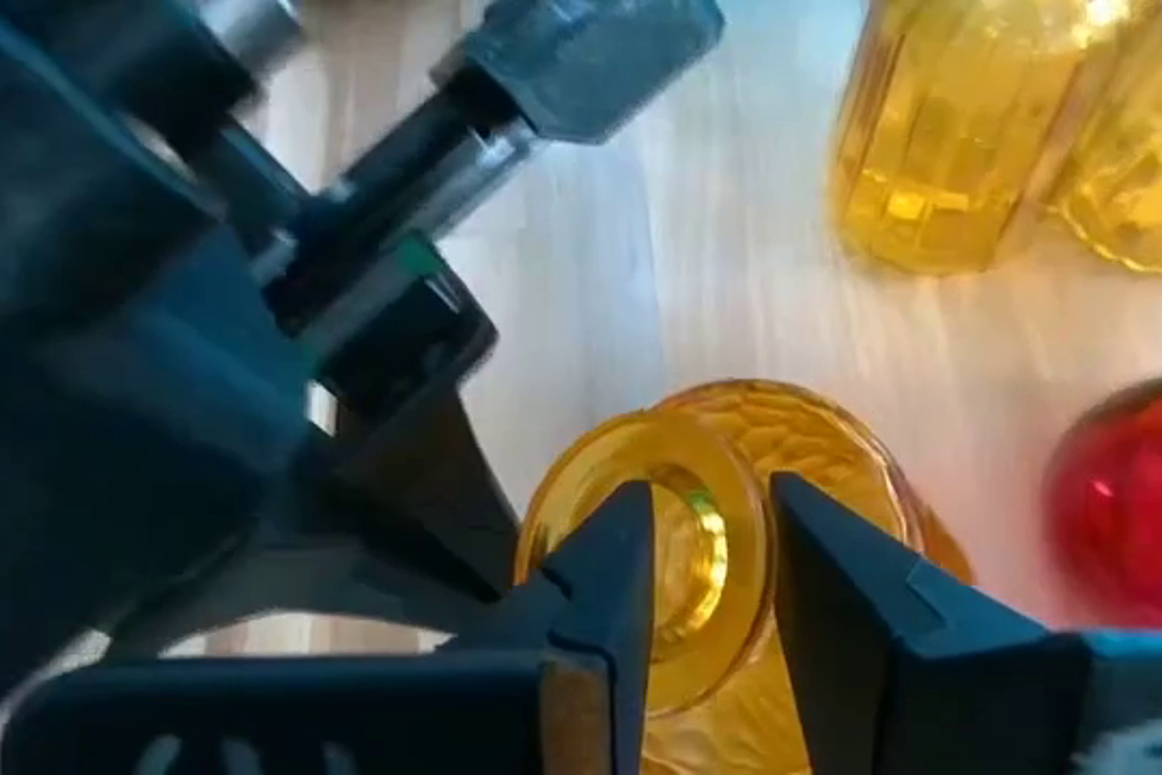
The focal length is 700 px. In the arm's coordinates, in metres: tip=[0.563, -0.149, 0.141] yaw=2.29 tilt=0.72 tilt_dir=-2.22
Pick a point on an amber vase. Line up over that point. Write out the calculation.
Amber vase: pixel (683, 537)
Going straight down, the gripper lands at: (713, 506)
Gap right in the picture ≈ -0.005 m
Gap up in the picture ≈ -0.005 m
Picture right, in the arm's axes = (cos(yaw), sin(yaw)) = (cos(2.29), sin(2.29)) = (-0.659, 0.752)
Picture up, in the arm's axes = (-sin(yaw), cos(yaw)) = (-0.752, -0.659)
Move = gap right × picture right + gap up × picture up = -0.005 × (-0.659, 0.752) + (-0.005) × (-0.752, -0.659) = (0.007, 0.000) m
Goal = tip + move = (0.563, -0.149) + (0.007, 0.000) = (0.570, -0.149) m
Distance to move = √(0.007² + 0.000²) = 0.007 m
Lined up to begin with (within 0.02 m)? 0.007 < 0.02, so yes
